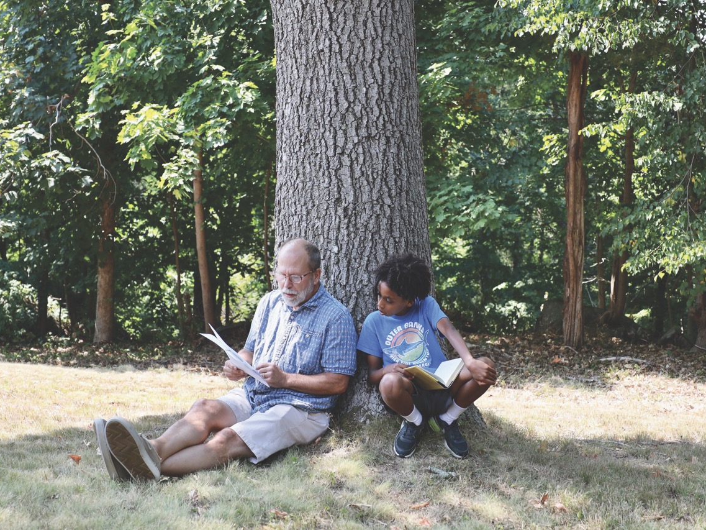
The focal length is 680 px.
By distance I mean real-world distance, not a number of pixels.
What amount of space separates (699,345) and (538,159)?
4.60 metres

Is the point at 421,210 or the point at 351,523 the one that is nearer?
the point at 351,523

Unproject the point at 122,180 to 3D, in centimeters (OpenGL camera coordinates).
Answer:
(-442, 162, -1319)

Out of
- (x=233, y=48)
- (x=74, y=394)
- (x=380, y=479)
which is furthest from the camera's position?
(x=233, y=48)

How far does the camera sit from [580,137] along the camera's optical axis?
1151cm

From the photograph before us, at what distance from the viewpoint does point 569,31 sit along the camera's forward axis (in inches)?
341

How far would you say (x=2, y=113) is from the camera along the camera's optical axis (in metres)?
12.4

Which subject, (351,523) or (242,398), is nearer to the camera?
(351,523)

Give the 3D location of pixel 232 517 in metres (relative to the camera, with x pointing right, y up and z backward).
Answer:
(-0.54, -1.14, -3.08)

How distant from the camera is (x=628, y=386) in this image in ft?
29.0

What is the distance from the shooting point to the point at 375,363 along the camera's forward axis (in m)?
4.20

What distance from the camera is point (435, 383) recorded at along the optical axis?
3.90 m

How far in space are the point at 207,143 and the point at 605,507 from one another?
7491 mm

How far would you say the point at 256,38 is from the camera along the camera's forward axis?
1040cm

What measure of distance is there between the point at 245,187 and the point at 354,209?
9.82 metres

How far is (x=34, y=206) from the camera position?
12.1 meters

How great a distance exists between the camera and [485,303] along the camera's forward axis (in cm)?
1720

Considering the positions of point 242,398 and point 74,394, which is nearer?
point 242,398

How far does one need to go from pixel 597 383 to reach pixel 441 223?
311 centimetres

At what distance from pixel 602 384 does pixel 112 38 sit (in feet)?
32.5

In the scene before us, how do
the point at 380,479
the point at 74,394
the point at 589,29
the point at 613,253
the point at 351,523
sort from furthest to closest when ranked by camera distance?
1. the point at 613,253
2. the point at 589,29
3. the point at 74,394
4. the point at 380,479
5. the point at 351,523

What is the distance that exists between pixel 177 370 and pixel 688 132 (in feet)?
25.6

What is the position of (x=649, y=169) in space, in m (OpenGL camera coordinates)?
(4.60, 1.48, -10.47)
